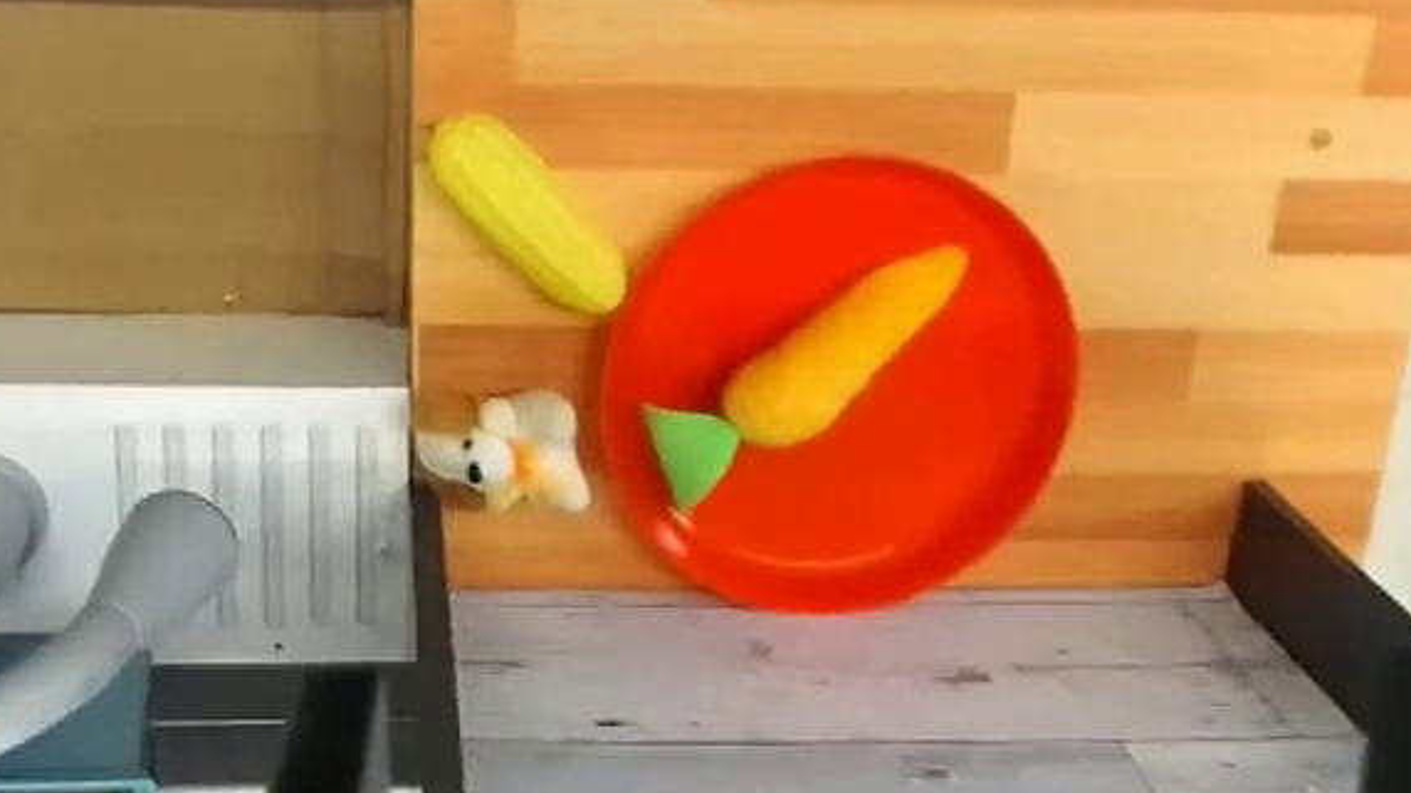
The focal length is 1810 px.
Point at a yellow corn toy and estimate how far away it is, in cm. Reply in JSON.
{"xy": [525, 213], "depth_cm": 64.5}
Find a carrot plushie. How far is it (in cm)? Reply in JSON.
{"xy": [848, 344], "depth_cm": 68.5}
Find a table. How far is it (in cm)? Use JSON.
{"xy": [1197, 179], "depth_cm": 68.9}
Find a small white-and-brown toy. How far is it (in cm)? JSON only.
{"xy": [512, 450], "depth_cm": 67.9}
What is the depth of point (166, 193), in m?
0.747
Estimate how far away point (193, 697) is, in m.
0.692
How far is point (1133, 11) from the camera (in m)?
0.665
